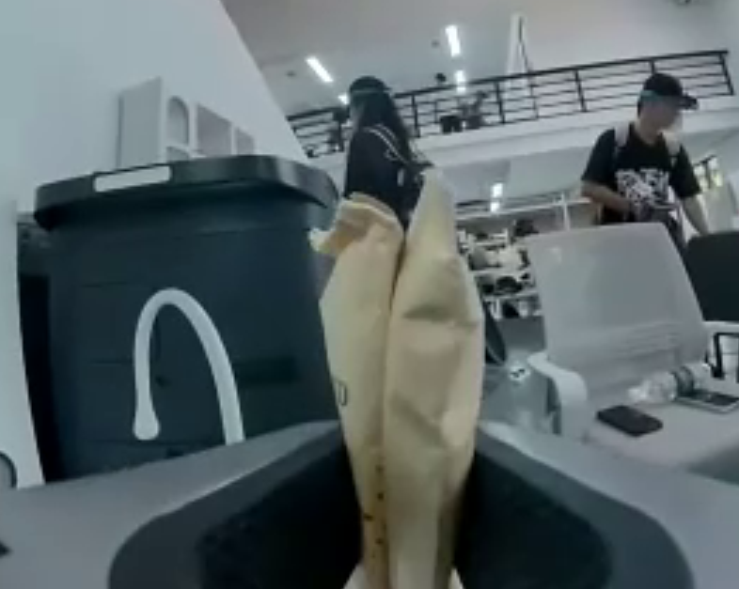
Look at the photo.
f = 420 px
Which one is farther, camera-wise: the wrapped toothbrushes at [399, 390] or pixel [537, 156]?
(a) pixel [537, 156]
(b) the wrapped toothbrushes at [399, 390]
a
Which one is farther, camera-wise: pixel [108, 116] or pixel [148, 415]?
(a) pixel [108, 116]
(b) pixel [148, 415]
a
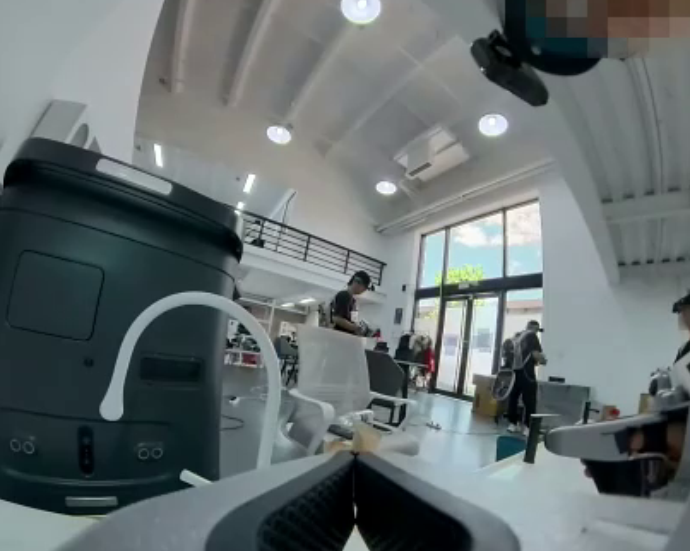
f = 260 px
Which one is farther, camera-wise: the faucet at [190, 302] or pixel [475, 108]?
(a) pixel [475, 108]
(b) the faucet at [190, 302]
a
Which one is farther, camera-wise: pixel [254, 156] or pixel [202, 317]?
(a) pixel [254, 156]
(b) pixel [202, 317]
a
